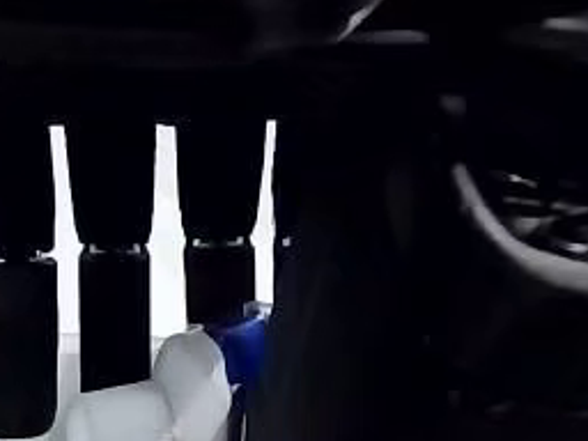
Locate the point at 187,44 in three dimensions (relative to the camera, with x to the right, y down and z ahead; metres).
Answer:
(-0.008, -0.013, 0.055)

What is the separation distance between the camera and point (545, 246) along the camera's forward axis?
5.0 centimetres

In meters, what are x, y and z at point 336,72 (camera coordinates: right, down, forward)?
(0.003, -0.012, 0.059)

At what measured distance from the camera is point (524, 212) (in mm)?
52

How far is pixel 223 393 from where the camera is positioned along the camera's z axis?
95mm

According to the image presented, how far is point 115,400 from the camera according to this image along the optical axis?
0.339ft

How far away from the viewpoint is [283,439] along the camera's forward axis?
0.064 metres

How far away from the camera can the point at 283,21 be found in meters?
0.054

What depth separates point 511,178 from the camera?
0.054 meters

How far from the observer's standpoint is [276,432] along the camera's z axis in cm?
6.5

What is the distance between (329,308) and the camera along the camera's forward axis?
5.8cm
